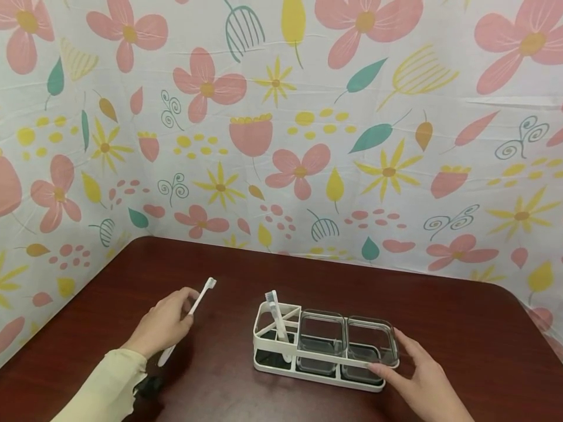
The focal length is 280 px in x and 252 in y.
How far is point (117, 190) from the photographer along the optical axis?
69.6cm

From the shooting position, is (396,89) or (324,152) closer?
(396,89)

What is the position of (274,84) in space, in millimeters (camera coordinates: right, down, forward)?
(-12, -244, 485)

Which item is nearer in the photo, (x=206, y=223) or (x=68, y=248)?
(x=68, y=248)

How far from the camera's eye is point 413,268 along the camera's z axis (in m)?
0.727

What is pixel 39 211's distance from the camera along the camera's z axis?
17.71 inches

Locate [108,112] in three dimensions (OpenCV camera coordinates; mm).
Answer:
(-376, -238, 586)

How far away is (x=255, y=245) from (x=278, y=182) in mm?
248

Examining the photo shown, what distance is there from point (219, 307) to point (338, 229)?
0.344 m

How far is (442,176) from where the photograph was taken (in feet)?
1.720

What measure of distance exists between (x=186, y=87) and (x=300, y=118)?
228mm

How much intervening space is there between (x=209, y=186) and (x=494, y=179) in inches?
22.52

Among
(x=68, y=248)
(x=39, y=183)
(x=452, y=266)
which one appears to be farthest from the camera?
(x=452, y=266)

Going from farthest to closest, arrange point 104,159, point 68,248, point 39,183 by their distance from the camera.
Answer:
point 104,159 > point 68,248 > point 39,183

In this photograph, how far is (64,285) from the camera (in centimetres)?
56.8

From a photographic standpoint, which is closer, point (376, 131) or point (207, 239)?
point (376, 131)

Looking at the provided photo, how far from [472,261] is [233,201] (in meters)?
0.592

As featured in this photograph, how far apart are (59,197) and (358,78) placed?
58.0 centimetres

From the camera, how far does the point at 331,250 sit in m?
0.738

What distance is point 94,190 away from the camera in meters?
0.589

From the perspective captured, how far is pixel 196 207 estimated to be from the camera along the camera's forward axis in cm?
71.2

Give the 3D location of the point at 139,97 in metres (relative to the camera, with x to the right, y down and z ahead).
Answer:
(-0.299, -0.263, 0.570)

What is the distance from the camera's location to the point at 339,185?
60.6cm
